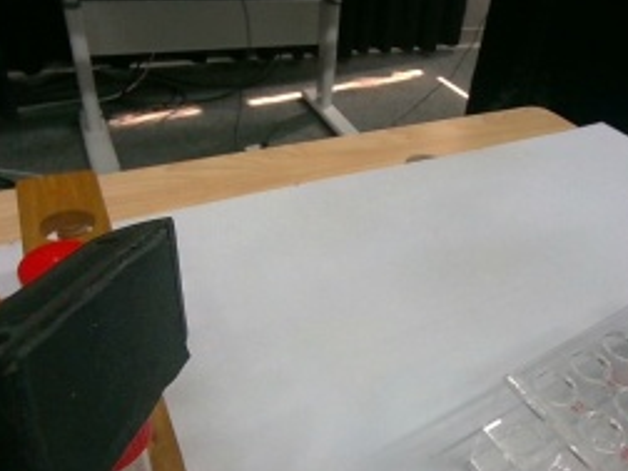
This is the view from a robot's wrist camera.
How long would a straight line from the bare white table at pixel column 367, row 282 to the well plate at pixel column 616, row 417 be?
~18.6 centimetres
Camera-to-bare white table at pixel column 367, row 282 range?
Somewhere near 36.4 centimetres.
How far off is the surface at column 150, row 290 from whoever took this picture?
That's 8.5 centimetres.
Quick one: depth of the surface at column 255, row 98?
Depth: 200.0 centimetres.
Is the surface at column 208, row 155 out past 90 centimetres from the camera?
Yes
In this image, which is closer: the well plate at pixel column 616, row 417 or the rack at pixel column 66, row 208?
That would be the well plate.
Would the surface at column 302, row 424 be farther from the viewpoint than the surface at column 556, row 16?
No
